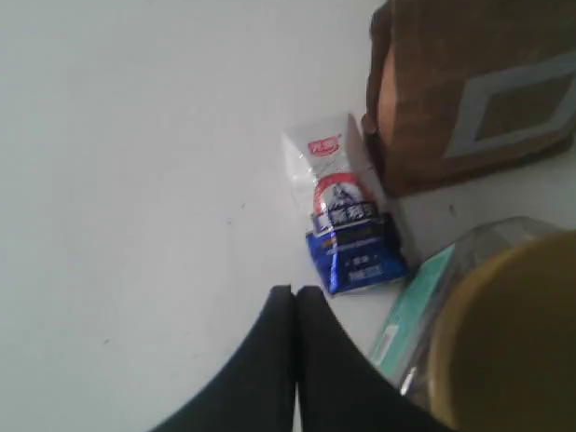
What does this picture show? A dark gripper points at a small white, red and blue packet on a pale surface, with a brown bag-like item, a clear and green package and a blurry tan object to the right.
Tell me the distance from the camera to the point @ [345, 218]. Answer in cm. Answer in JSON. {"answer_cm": 25.0}
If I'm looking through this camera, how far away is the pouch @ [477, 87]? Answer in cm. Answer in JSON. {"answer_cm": 20.0}
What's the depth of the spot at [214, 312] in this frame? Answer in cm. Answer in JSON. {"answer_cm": 29.2}
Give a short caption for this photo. Gripper near a small packet
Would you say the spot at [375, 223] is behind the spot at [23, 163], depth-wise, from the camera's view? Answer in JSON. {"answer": false}
